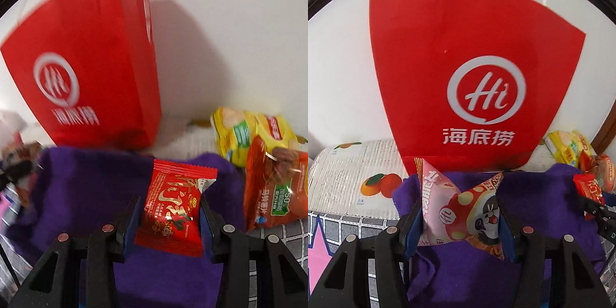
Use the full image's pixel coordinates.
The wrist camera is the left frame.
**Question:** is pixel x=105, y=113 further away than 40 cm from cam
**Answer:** no

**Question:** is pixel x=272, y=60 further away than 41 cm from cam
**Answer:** no

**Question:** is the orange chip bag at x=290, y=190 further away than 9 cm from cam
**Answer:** yes

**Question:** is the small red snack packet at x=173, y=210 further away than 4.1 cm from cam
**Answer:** yes

